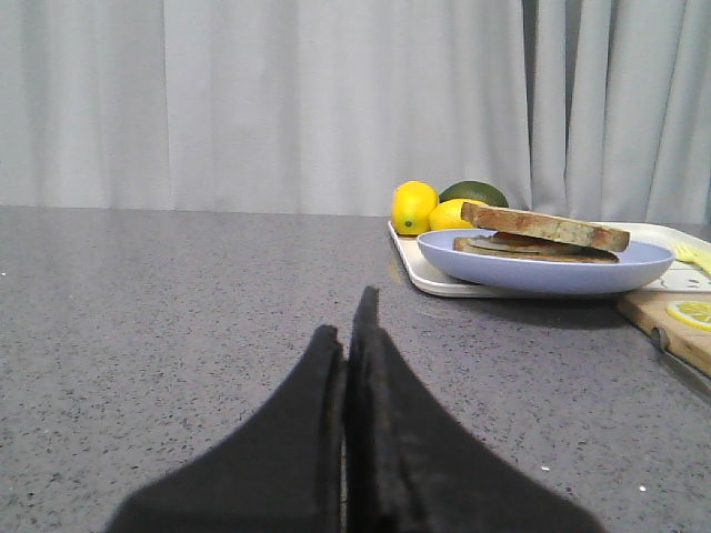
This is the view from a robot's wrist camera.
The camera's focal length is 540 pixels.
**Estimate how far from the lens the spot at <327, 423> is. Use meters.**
0.083 m.

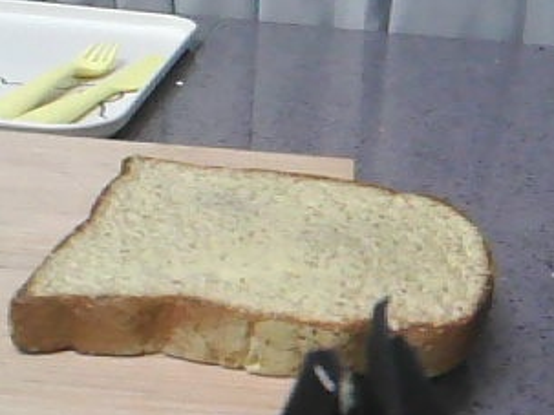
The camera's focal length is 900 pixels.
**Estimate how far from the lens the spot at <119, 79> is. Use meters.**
0.561 m.

